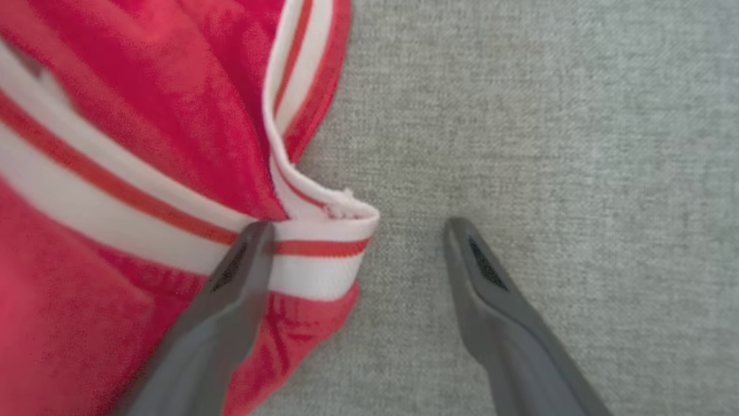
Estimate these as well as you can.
Determine whether the spot at pixel (638, 135) is positioned at a distance of less than 9.2 inches from the camera. -> Yes.
Find out if the spot at pixel (685, 215) is farther than 5 inches from the camera -> No.
distance from the spot at pixel (550, 257) to the spot at pixel (330, 361) (inches)? Just the number. -> 2.2
How far does the camera sit from the spot at pixel (550, 257) (inches)? Just the number. -> 3.8
